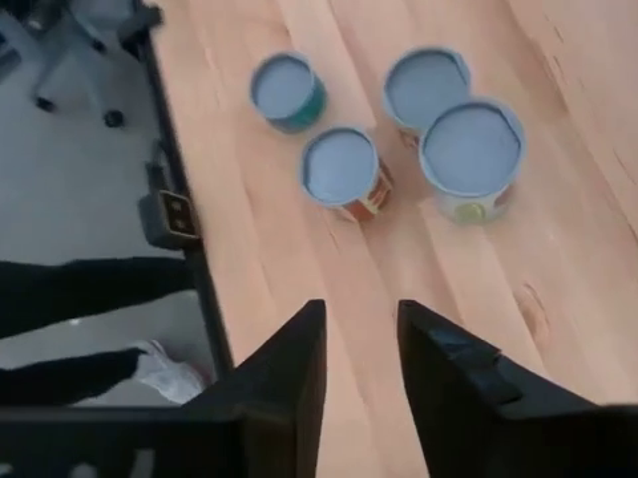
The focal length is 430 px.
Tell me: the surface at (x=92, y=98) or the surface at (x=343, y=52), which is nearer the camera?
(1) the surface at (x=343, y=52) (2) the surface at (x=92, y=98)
(1) the surface at (x=343, y=52)

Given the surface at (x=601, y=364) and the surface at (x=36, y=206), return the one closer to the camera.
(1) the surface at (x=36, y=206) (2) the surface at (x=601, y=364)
(2) the surface at (x=601, y=364)

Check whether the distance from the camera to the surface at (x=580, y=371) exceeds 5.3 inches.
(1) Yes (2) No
(1) Yes

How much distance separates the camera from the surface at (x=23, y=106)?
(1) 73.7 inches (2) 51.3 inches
(1) 73.7 inches

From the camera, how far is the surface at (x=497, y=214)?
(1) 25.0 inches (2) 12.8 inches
(2) 12.8 inches

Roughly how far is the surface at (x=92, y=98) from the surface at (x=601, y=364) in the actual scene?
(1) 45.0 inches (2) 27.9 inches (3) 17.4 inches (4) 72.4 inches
(4) 72.4 inches

